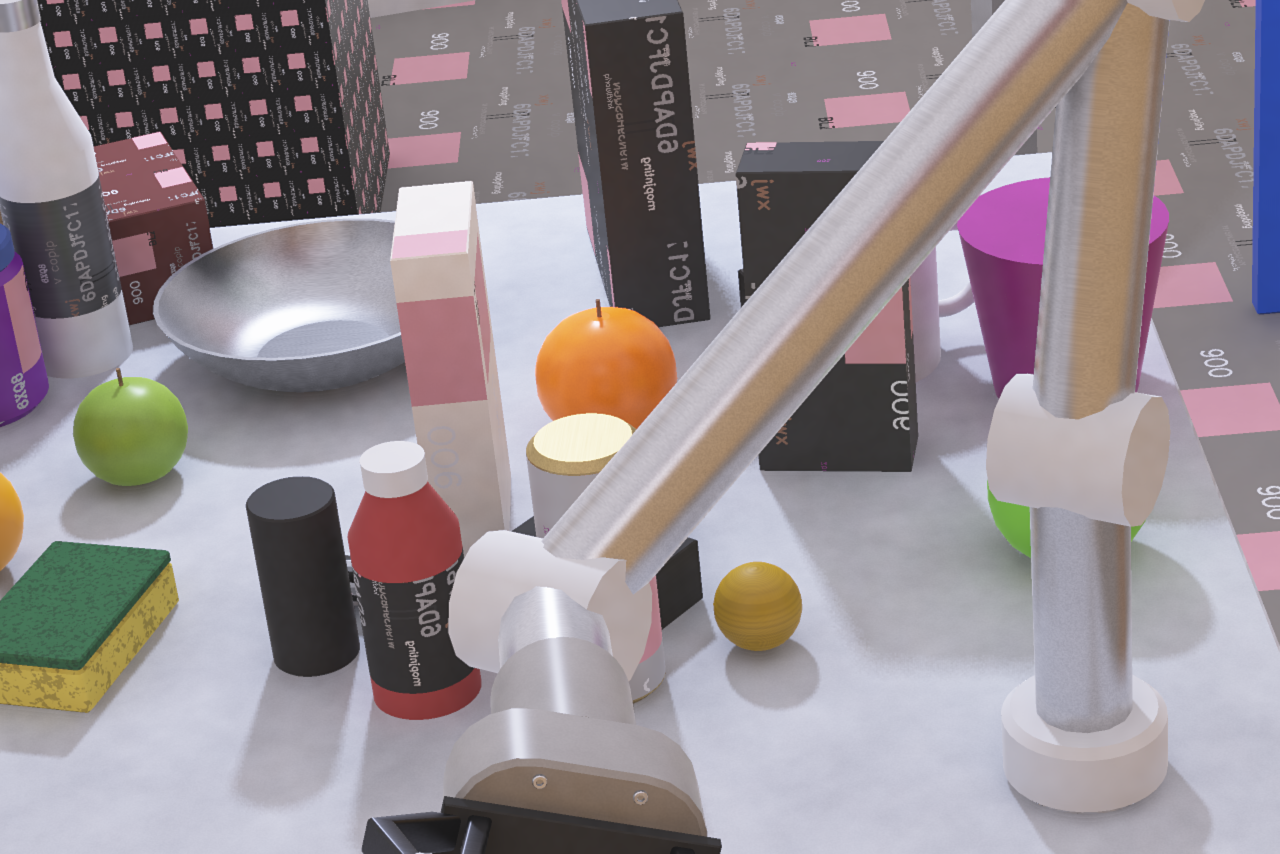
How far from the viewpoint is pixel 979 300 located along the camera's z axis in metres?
1.527

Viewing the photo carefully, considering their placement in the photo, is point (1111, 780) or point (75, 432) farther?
point (75, 432)

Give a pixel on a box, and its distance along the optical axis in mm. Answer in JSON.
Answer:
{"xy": [451, 354], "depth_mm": 1403}

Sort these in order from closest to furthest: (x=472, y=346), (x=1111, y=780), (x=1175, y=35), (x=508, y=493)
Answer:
(x=1111, y=780) → (x=472, y=346) → (x=508, y=493) → (x=1175, y=35)

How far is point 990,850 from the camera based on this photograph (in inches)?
47.71

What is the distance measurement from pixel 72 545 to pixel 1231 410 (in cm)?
216.0

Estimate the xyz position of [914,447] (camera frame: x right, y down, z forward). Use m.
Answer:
(0.147, 0.011, 1.514)

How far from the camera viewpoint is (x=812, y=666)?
1348 mm

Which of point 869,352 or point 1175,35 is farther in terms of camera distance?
point 1175,35

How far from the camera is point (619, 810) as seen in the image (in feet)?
3.071

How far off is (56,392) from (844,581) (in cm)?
52.9

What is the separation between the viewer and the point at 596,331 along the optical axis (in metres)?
1.525

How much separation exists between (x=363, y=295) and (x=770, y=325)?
677 millimetres

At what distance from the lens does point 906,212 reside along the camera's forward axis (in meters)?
1.094

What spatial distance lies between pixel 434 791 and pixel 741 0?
3.581 m

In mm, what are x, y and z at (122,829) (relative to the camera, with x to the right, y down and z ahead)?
(-235, 182, 1283)

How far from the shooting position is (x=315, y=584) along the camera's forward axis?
4.450 feet

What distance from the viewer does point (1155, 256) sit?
149.8 centimetres
